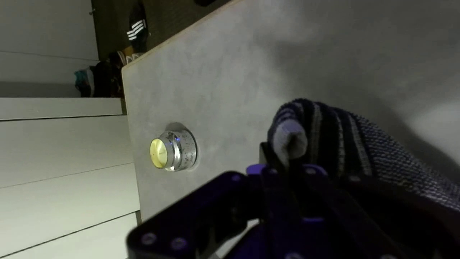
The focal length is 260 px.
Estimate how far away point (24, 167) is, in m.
1.951
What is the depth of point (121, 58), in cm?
244.5
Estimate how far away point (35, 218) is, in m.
2.007
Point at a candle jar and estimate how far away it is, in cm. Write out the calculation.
Location: (176, 150)
Edge pixels: (150, 155), (197, 146)
Apparent span = √((197 - 150)² + (155 - 146)²) = 48 px
True span ≈ 8.7 cm
Depth = focal length · true span / apparent span = 260 · 8.7 / 48 = 47.1 cm
